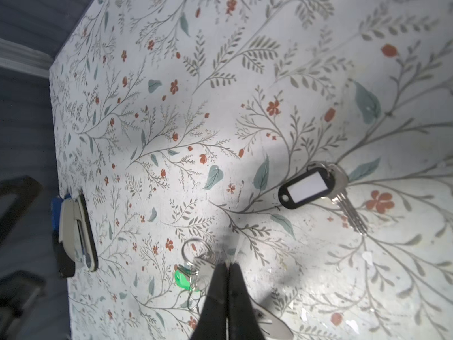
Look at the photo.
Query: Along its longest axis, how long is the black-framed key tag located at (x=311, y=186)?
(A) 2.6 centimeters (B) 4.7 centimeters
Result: (B) 4.7 centimeters
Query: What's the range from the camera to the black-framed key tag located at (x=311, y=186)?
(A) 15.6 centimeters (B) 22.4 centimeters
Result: (A) 15.6 centimeters
